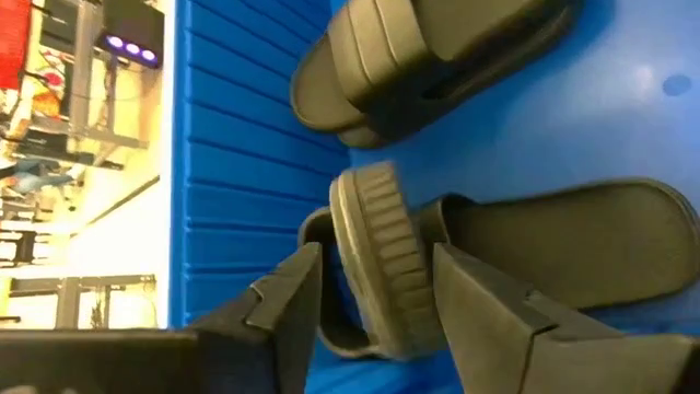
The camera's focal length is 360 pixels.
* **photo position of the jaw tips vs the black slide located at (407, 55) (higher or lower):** Lower.
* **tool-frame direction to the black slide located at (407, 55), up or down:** Up.
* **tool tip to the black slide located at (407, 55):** 180 mm.
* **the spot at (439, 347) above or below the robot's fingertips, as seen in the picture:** Below.
